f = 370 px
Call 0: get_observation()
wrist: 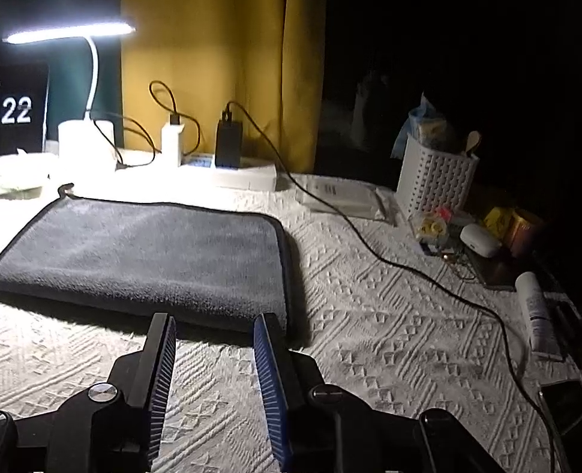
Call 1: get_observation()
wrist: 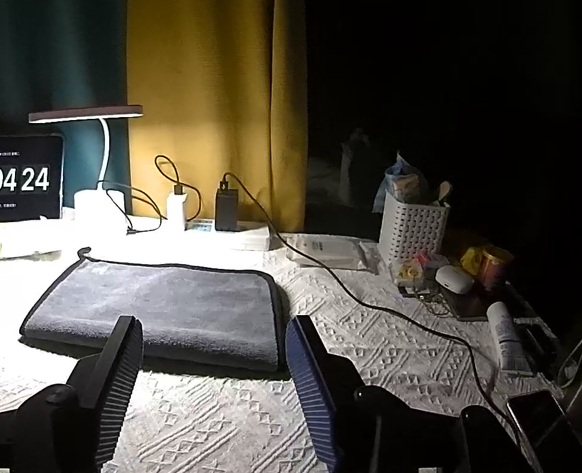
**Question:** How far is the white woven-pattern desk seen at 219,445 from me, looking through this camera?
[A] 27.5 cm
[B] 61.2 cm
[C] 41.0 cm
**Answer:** [A]

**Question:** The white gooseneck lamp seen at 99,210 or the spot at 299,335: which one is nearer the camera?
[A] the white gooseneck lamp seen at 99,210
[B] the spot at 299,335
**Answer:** [B]

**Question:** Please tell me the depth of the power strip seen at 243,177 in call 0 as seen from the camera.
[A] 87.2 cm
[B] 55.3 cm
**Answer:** [B]

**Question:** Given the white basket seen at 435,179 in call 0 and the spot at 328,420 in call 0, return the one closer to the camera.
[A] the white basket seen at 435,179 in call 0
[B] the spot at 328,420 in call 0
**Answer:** [B]

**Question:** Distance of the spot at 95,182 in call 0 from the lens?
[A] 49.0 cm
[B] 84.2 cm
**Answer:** [A]

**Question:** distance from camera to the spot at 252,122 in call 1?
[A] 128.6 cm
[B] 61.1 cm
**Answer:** [B]

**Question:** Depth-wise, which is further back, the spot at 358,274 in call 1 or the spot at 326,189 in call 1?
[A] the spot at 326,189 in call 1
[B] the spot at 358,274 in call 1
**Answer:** [A]

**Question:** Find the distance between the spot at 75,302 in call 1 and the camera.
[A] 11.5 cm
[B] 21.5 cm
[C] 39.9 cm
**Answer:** [C]

